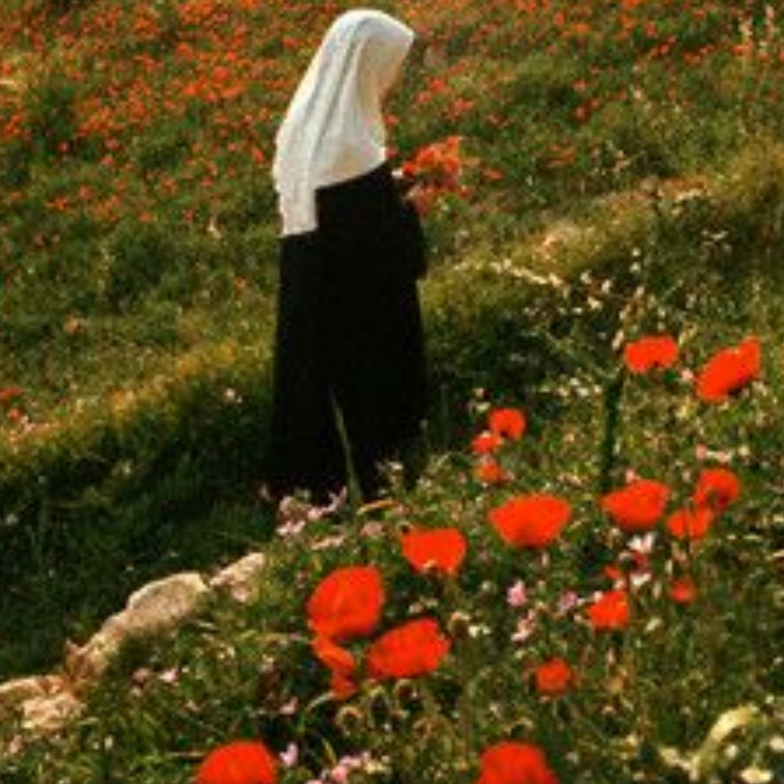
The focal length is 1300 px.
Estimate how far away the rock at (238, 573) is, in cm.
392.2
